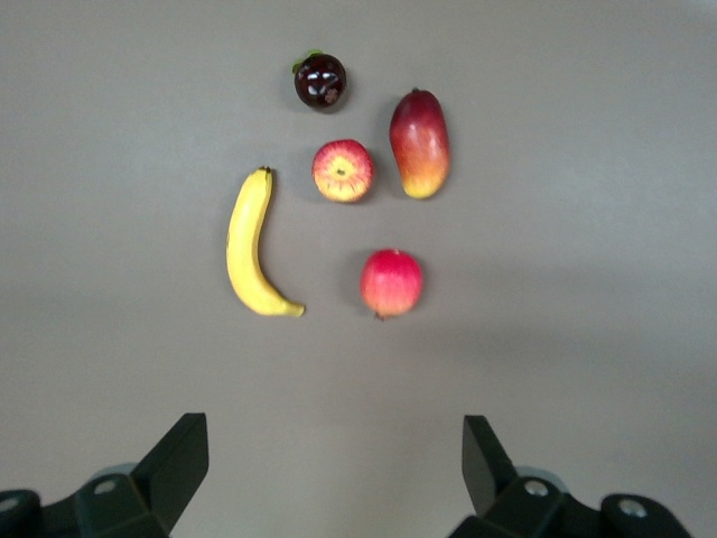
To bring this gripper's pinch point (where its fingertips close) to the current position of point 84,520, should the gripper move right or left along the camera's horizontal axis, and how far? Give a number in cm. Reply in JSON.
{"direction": "left", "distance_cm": 5.0}

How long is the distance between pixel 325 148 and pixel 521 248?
277 millimetres

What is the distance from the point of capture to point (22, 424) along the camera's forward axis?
2.030ft

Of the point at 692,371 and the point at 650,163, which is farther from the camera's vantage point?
the point at 692,371

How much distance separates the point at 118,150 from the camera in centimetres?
55.5

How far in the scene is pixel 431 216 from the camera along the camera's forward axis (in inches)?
21.84

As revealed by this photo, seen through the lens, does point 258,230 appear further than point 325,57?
Yes

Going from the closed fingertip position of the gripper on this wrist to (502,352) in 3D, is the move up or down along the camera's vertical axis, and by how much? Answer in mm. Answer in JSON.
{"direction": "down", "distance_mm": 43}

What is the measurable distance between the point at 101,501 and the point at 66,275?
59.4 centimetres

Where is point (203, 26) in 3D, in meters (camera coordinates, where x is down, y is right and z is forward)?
(-0.303, -0.195, 0.528)

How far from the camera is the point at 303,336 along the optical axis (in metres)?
0.586

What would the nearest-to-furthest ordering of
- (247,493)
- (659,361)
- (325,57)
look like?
(325,57) < (659,361) < (247,493)

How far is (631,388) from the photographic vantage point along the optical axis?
580 millimetres

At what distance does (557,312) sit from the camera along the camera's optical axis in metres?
0.567

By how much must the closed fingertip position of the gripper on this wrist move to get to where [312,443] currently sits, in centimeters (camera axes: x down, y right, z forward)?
(17.6, -6.0, 44.4)

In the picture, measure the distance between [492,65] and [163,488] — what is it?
55.4 cm

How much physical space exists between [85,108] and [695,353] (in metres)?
0.853

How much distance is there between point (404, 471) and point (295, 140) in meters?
0.474

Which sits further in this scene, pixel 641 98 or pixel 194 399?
pixel 194 399

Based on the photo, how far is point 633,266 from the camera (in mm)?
554

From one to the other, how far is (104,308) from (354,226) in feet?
1.180

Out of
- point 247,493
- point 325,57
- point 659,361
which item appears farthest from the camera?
point 247,493

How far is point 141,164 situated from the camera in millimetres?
557

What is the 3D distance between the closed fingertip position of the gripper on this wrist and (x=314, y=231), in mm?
420

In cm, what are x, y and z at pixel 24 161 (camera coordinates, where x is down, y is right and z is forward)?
(-14.6, -44.0, 56.0)

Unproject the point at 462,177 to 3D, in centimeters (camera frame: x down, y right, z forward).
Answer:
(-12.1, 12.6, 54.6)

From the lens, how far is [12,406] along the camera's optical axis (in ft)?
2.017
